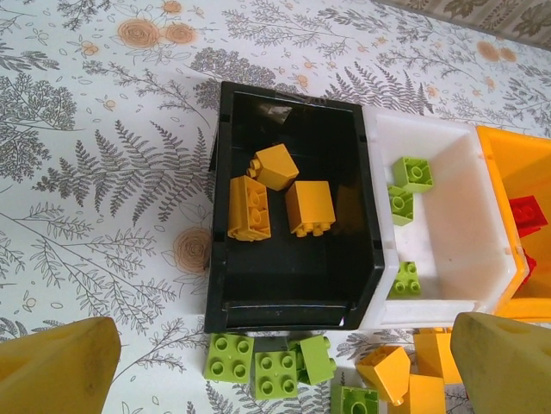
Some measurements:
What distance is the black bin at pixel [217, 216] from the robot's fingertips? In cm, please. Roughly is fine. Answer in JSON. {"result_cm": 13}
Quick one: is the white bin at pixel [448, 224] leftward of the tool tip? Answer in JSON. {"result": false}
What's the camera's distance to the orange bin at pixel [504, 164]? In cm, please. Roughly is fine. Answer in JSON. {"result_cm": 37}
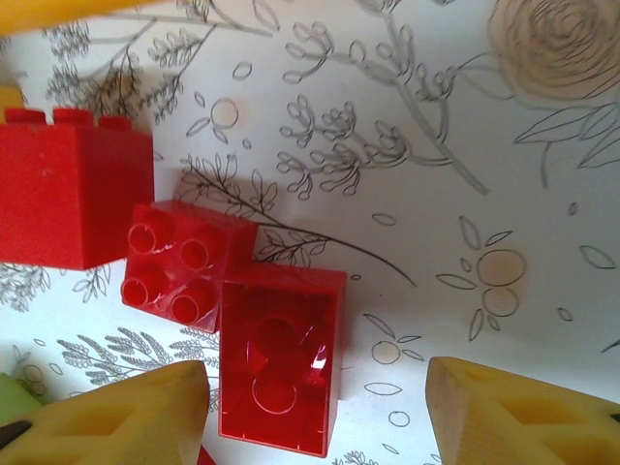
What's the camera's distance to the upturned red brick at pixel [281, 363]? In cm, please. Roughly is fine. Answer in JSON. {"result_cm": 10}
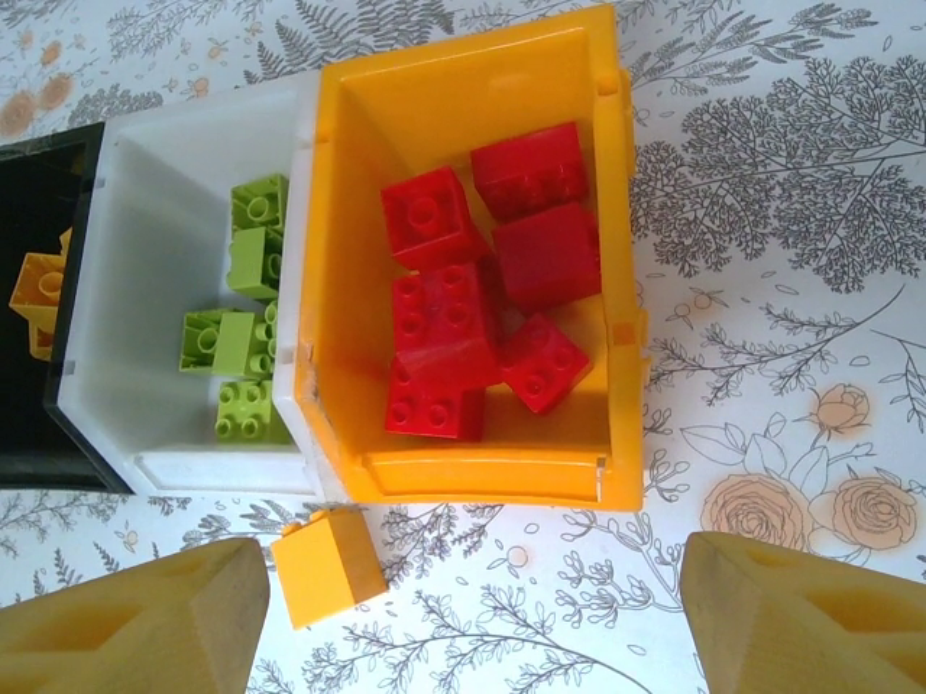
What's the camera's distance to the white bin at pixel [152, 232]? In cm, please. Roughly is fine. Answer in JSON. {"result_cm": 28}
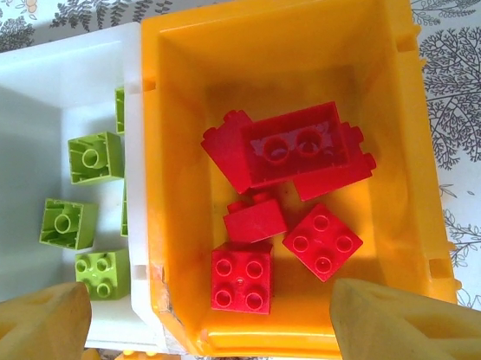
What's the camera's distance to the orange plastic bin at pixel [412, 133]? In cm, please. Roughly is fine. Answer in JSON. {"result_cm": 13}
